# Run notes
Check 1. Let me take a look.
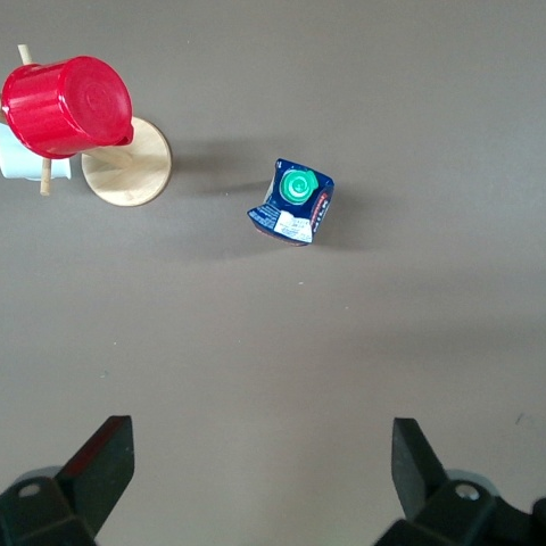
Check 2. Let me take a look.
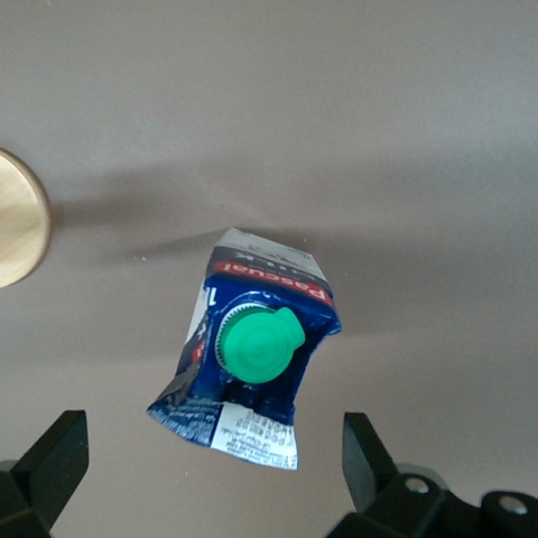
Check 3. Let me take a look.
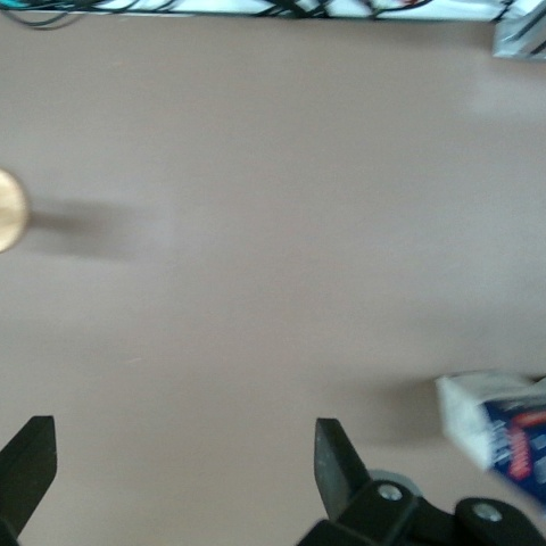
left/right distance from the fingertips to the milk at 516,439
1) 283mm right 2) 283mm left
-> 1)
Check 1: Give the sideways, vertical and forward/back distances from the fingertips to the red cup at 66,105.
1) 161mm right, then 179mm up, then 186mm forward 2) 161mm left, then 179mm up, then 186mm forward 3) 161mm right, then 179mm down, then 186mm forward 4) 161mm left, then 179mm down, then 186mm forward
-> 2)
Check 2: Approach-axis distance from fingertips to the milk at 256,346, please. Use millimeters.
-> 6mm.
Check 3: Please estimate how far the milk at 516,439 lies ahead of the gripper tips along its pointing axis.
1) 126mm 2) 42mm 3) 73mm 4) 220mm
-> 4)
